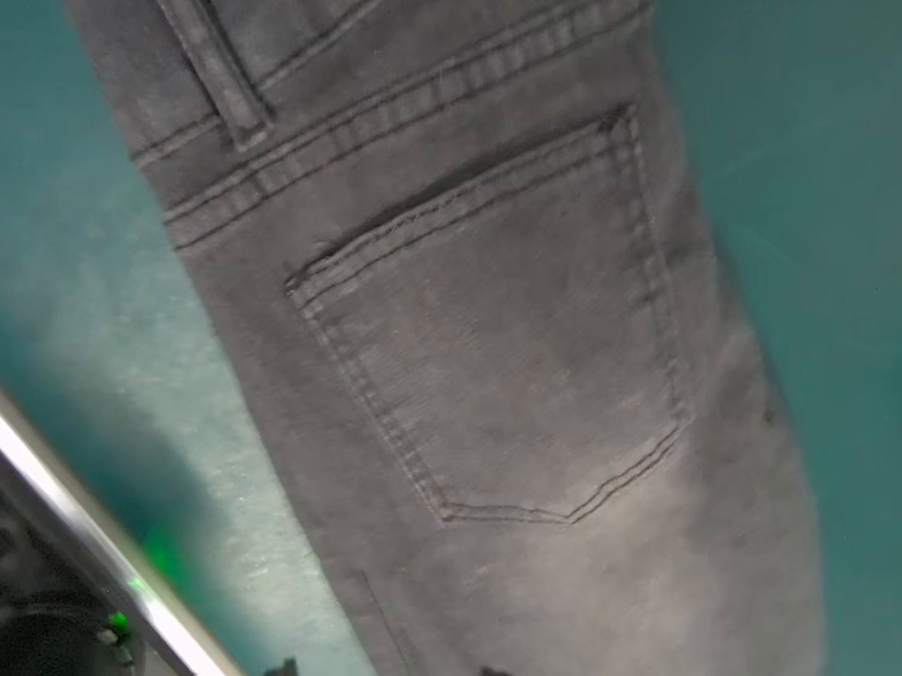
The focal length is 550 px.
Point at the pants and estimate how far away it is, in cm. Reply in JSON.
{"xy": [507, 348], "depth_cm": 21.3}
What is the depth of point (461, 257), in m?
0.20
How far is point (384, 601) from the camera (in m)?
0.26
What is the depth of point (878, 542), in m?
0.27
